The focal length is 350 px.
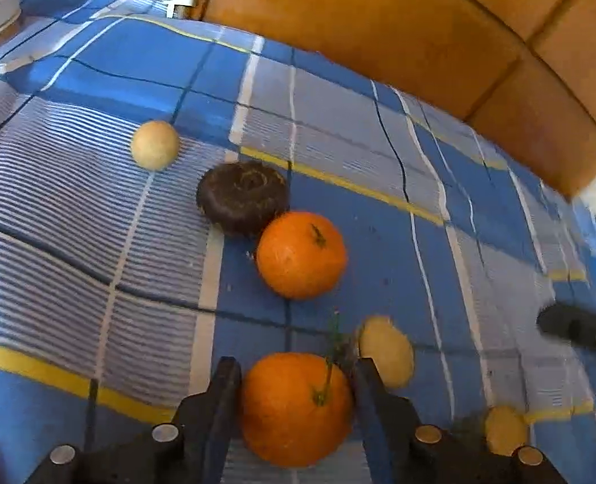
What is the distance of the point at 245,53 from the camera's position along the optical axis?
291 mm

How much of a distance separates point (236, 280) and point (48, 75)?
7.49 inches

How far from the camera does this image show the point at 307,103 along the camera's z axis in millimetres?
275

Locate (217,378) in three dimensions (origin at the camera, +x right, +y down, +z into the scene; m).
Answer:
(-0.024, 0.040, 0.096)

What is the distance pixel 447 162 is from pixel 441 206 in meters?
0.089

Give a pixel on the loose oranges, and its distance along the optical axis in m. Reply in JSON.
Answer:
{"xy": [301, 255], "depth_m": 0.140}

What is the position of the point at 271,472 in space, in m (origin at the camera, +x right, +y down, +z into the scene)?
(-0.010, 0.084, 0.109)

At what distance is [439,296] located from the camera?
210 millimetres

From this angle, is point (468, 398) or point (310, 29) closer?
point (468, 398)

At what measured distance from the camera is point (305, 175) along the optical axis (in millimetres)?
218

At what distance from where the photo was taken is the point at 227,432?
8.3 cm

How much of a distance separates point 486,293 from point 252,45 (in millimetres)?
307

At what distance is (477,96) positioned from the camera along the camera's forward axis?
425 millimetres

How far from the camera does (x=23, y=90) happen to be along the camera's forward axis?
0.151 m

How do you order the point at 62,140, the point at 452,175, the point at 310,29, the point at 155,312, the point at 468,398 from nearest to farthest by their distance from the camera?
the point at 155,312 < the point at 62,140 < the point at 468,398 < the point at 452,175 < the point at 310,29

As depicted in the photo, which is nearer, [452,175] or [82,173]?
[82,173]

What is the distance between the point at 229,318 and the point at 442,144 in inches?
12.46

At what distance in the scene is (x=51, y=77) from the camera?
6.67 inches
